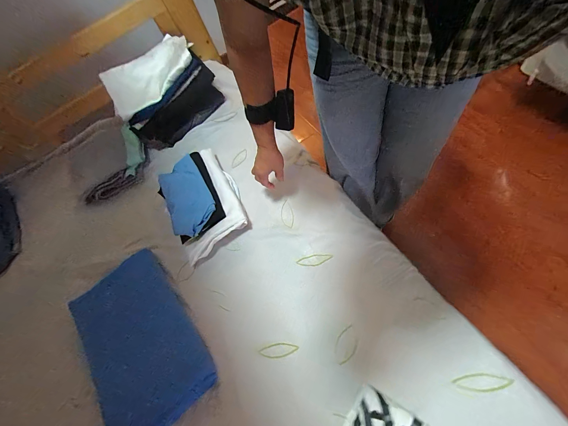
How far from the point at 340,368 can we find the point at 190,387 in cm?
31.6

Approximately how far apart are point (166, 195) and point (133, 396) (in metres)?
0.44

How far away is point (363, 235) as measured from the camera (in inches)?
22.21

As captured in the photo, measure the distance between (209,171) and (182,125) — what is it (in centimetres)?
19.1

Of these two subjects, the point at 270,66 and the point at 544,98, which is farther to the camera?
the point at 544,98

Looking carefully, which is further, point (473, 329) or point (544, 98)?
point (544, 98)

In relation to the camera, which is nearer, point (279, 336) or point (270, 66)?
point (270, 66)

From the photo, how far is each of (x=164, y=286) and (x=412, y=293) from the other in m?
0.56

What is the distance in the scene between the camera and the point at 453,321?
47.1 centimetres

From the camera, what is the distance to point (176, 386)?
1.734 ft

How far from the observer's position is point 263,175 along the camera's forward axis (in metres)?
0.55

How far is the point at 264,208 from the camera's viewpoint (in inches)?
26.37

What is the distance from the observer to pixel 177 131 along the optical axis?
750 mm

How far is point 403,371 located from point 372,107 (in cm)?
50.2

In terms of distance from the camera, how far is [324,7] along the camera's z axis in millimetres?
223

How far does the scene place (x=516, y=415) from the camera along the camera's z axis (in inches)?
15.61

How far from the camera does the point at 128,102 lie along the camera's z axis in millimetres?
667

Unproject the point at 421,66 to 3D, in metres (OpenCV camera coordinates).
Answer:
(0.131, -0.140, 0.240)

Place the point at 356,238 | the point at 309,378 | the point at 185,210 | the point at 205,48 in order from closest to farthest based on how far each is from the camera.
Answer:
the point at 309,378 → the point at 356,238 → the point at 185,210 → the point at 205,48

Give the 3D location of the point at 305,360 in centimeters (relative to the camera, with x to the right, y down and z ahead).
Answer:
(4.3, 29.6, 50.5)

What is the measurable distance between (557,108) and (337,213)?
0.88 meters

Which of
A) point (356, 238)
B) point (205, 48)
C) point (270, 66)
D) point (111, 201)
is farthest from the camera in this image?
point (205, 48)

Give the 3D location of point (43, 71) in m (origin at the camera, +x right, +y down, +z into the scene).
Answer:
(-0.528, -0.311, 0.556)
